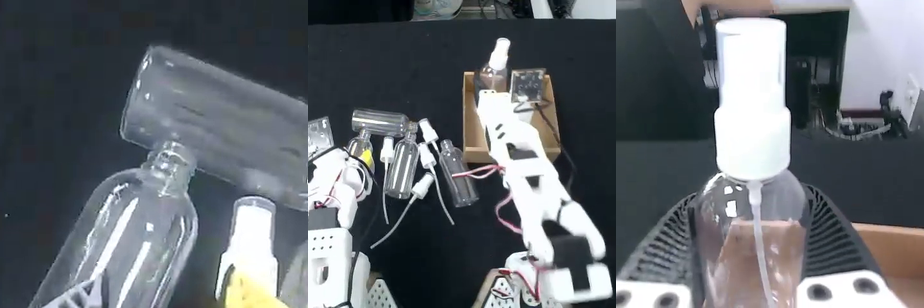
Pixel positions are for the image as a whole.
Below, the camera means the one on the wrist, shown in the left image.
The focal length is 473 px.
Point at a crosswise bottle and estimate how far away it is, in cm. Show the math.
Pixel: (244, 131)
Opposite edges: (225, 180), (263, 87)
Size in pixels = √((263 − 225)² + (180 − 87)²) = 100 px
True size ≈ 3.9 cm
Distance from the camera = focal length × true size ÷ size in pixels = 473 × 3.9 ÷ 100 = 18.4 cm
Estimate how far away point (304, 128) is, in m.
0.180
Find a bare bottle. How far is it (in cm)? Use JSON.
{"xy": [124, 245], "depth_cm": 15.9}
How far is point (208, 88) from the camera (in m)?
0.180
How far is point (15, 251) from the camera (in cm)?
18.7
